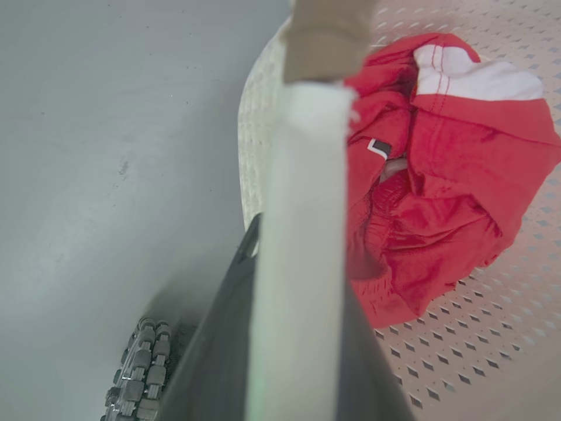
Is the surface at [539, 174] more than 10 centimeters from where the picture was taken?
yes
